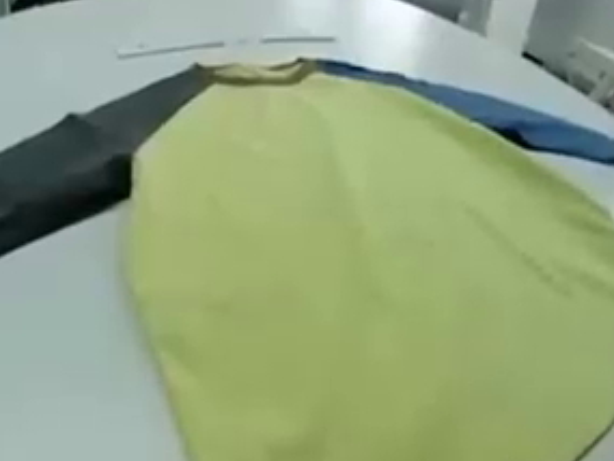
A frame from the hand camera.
Looking through the camera, pixel x=95, y=434 is about 15 centimetres away.
Pixel x=421, y=278 is at a depth of 24 centimetres.
From the viewpoint of this photo, pixel x=37, y=406 is 15 centimetres away.
As the crow flies, pixel x=388, y=328 to pixel x=9, y=319 is 18 centimetres.
The direct distance between pixel x=406, y=330 and pixel x=421, y=278 works out to 4 centimetres.
